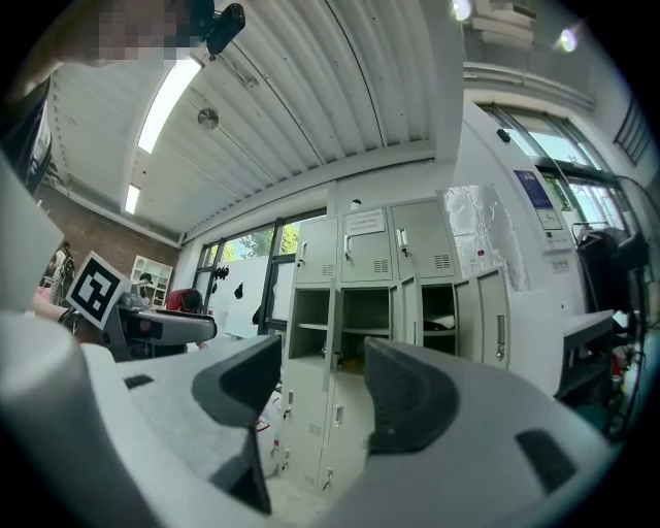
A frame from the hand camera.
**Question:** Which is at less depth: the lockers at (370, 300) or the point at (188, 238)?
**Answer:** The lockers at (370, 300) is nearer the lens.

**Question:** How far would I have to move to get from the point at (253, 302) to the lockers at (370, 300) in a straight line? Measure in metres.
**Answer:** 1.701m or so.

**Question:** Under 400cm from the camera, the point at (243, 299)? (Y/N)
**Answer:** Y

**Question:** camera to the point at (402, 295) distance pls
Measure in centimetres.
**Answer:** Estimated at 54.6cm.

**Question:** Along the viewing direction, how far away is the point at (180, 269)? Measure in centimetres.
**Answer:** It's about 312.7cm away.

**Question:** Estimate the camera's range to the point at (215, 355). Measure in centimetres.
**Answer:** Approximately 5.6cm.

